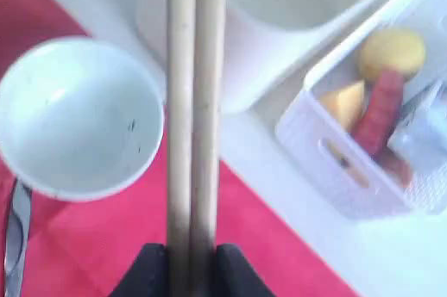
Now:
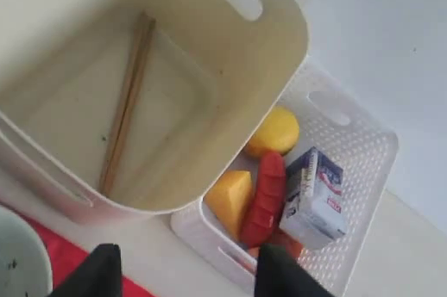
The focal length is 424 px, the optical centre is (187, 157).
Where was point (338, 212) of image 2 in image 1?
out of view
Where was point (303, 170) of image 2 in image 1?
[422, 94]
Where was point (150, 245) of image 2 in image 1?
[253, 143]
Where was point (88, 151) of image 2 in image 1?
hidden
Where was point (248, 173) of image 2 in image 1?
[361, 84]
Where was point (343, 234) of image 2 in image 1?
out of view
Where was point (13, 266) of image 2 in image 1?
[132, 127]
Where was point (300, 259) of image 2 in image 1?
[409, 185]
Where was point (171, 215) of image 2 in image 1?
[276, 122]
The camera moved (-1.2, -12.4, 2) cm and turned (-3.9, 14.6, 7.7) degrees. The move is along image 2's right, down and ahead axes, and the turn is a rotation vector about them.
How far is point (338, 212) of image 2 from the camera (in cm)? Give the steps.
In image 1: out of view, so can't triangulate
Estimated depth ≈ 38.7 cm
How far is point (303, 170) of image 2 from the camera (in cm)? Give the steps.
In image 1: (422, 94)
Lens distortion: small
Corrected for the turn = (422, 94) rotated by (3.9, -14.6, -7.7) degrees = (287, 50)
Disparity in y = 50 - 170 = -120 px
Pixels from centre = 50 - 157 = -107 px
Depth = (focal length × move down - pixels from centre × move ahead) / disparity = (424 × (-12.4) - (-107) × 2) / (-120) = (-5257.6 - (-214)) / (-120) = -5043.6 / (-120) = 42.0 cm
